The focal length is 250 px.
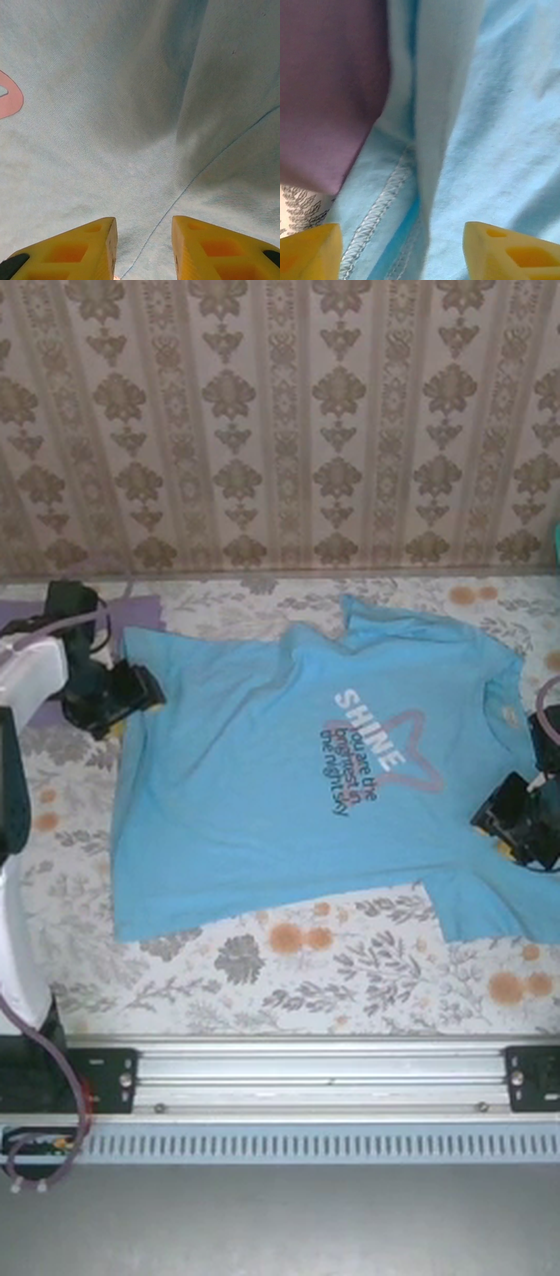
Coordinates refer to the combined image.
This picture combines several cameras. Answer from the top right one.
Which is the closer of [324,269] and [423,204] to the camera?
[324,269]

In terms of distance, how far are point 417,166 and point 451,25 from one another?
0.063 m

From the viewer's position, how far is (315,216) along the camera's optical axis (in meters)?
0.112

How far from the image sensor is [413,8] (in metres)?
0.093

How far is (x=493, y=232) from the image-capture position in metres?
0.082

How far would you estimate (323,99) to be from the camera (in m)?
0.089

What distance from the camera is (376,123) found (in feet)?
0.358

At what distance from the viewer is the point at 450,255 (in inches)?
6.23

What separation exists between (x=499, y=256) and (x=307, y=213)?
85mm

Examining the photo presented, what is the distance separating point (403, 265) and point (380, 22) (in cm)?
12.5

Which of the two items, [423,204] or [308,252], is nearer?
[308,252]

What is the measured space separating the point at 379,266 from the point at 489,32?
135 millimetres

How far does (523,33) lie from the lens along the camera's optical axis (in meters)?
0.134

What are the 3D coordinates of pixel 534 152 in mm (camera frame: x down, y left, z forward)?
(8, -73, 166)

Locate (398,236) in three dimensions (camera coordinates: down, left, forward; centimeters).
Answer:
(5.2, 1.2, 13.3)

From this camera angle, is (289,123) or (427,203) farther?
(427,203)

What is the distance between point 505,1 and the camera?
12.1cm
